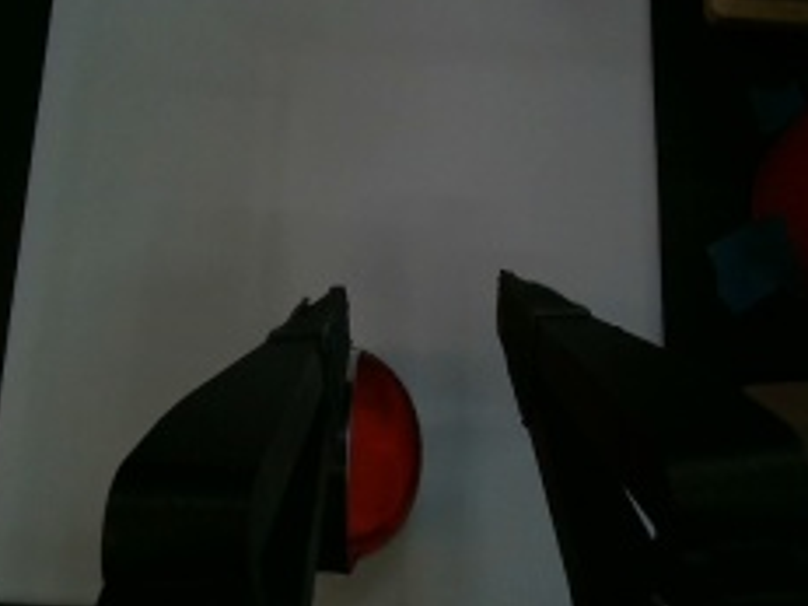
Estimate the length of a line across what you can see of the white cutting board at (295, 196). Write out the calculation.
True size ~ 27.3 cm
Endpoints: (33, 179), (655, 221)
Apparent size = sqrt((655 - 33)**2 + (221 - 179)**2) = 623 px
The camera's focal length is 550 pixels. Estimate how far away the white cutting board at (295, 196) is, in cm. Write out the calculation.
Distance = focal length * true size / apparent size = 550 * 27.3 / 623 = 24.1 cm
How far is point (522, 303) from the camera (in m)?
0.124
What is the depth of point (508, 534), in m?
0.218
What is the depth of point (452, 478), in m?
0.221
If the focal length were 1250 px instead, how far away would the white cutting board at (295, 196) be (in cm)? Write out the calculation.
Distance = focal length * true size / apparent size = 1250 * 27.3 / 623 = 54.8 cm
